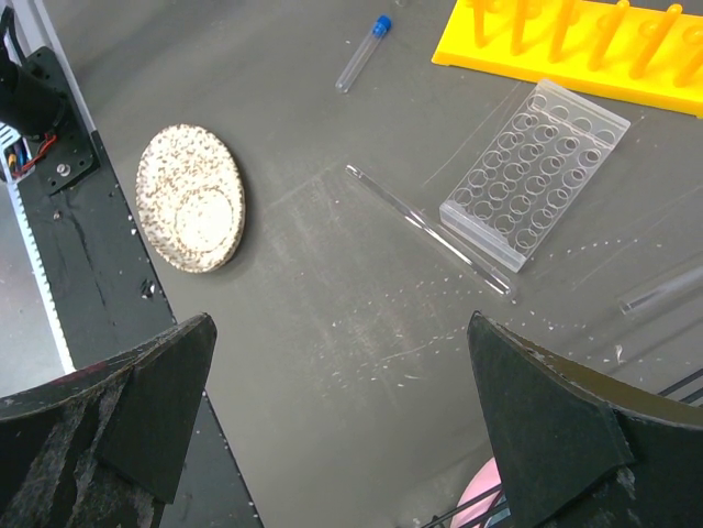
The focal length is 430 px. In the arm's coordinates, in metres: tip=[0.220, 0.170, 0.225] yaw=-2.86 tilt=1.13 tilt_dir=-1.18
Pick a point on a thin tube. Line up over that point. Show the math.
Thin tube: at (489, 274)
Going straight down, the gripper lands at: (402, 355)
Error right in the image ≈ 0.072 m
Error up in the image ≈ 0.064 m
Image right, in the arm's axes = (cos(yaw), sin(yaw)) = (cos(-2.86), sin(-2.86)) = (-0.961, -0.278)
Image up, in the arm's axes = (-sin(yaw), cos(yaw)) = (0.278, -0.961)
Move = error right * image right + error up * image up = 0.072 * (-0.961, -0.278) + 0.064 * (0.278, -0.961) = (-0.051, -0.082) m
Goal = tip + move = (0.220, 0.170) + (-0.051, -0.082) = (0.169, 0.088) m
Length of the move = sqrt((-0.051)^2 + (-0.082)^2) = 0.097 m
Lined up already (within 0.02 m)? 0.097 >= 0.02, so no
